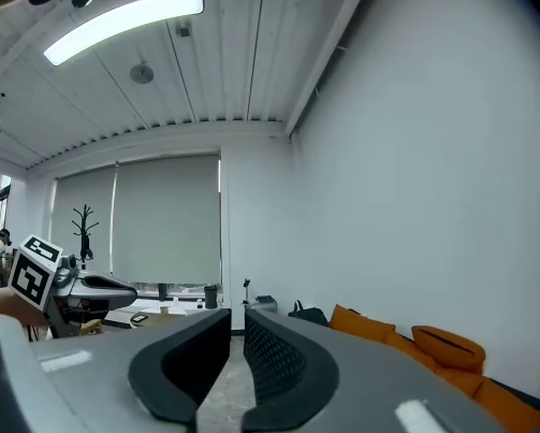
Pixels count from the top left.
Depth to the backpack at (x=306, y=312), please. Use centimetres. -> 105.7 cm
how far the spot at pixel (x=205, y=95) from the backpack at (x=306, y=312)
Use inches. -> 98.7 in
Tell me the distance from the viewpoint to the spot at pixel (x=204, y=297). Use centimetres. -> 201.3 cm
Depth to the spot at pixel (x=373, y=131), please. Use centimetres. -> 104.5 cm
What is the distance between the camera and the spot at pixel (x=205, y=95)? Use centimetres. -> 168.3 cm
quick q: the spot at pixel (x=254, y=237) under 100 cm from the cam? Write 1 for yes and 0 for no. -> 0
